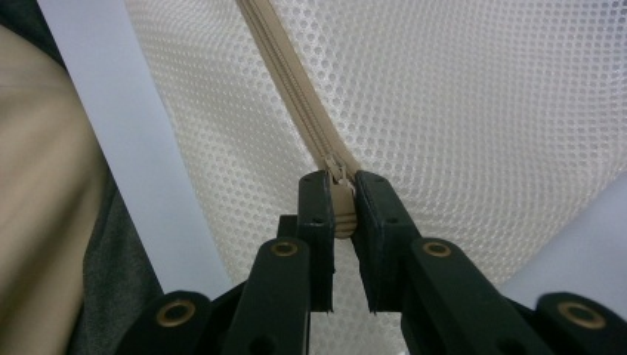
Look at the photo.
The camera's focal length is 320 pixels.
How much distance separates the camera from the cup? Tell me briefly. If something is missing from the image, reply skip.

skip

What is the distance between the camera and the surface at x=218, y=89? Tell me briefly.

Estimated at 125 mm.

For this photo, is the surface at x=531, y=144 or the surface at x=74, y=176 closer to the camera? Tell me briefly.

The surface at x=531, y=144 is in front.

Locate the zipper and estimate the distance from the camera (mm). If something is missing from the image, reply skip.

x=296, y=89, 105 mm

